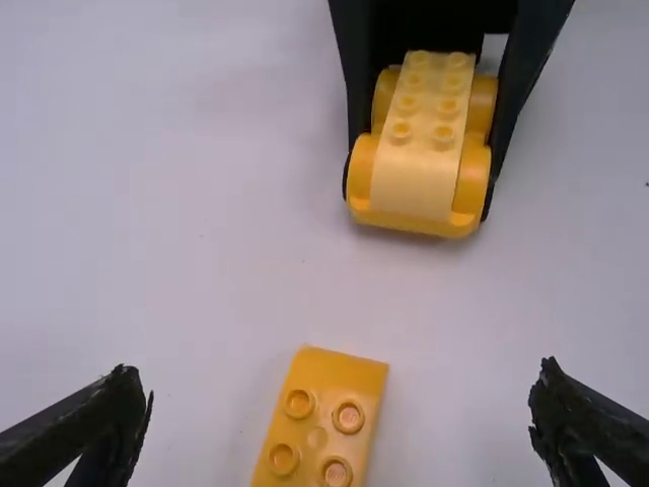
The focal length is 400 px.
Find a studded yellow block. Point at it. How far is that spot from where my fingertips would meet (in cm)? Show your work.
Where the fingertips would meet: pixel (335, 391), depth ≈ 9.5 cm
Studded yellow block: pixel (318, 440), depth ≈ 11.7 cm
Forward = object depth - fingertip depth = 11.7 - 9.5 = 2.2 cm
Right of the fingertips ≈ -0.5 cm
Down from the fingertips ≈ 2.3 cm
Distance = sqrt(forward^2 + right^2 + down^2) = sqrt(2.2^2 + (-0.5)^2 + 2.3^2) = 3.2 cm
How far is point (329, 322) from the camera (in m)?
0.161
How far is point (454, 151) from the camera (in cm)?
15.1
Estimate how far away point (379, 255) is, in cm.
17.5
